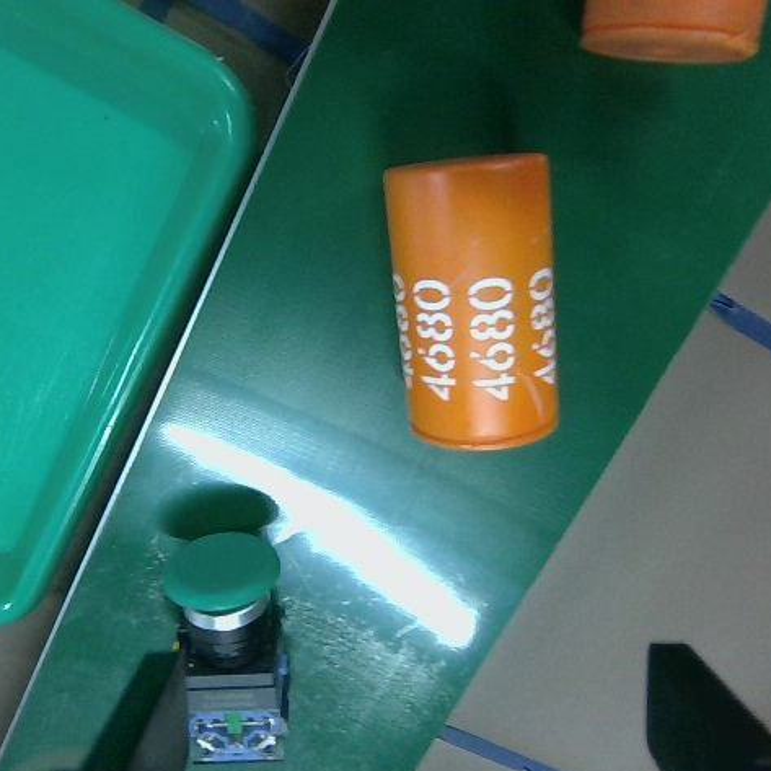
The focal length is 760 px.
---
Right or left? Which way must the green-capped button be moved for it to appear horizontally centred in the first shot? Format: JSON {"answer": "right"}
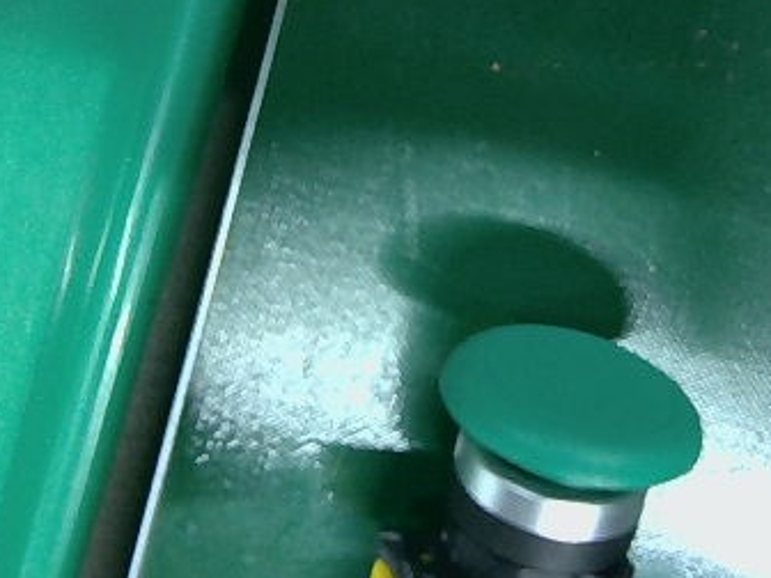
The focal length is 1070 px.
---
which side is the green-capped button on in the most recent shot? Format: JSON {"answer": "right"}
